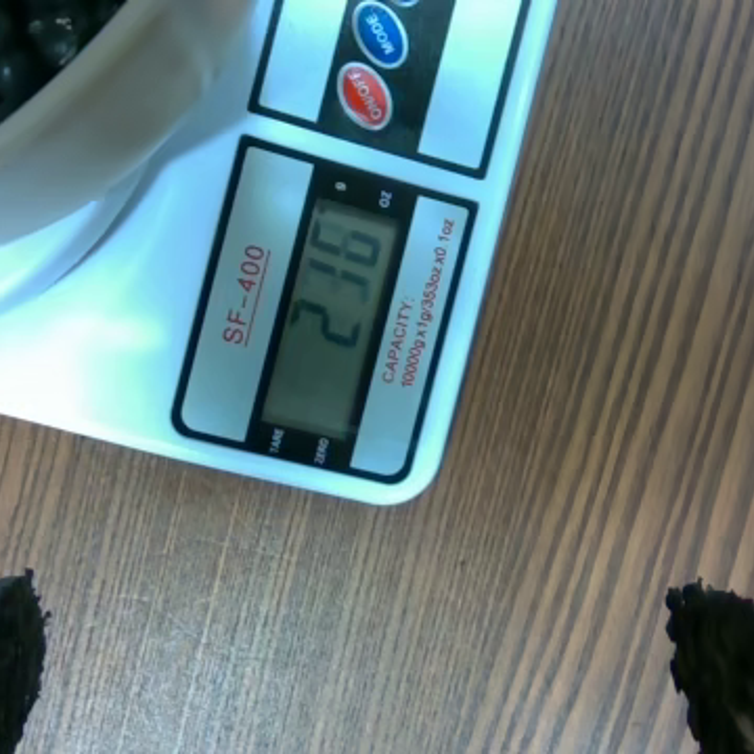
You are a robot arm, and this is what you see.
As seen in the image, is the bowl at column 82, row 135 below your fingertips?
nope
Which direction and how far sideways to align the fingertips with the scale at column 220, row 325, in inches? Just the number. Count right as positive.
-1.3
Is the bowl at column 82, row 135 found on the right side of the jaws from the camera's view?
nope
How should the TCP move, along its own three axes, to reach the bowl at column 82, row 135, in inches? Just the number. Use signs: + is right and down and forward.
[-1.3, -2.5, 0.4]
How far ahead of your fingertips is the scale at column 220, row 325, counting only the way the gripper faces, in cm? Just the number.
7.1
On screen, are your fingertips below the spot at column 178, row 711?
nope
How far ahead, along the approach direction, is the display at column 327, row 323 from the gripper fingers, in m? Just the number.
0.073
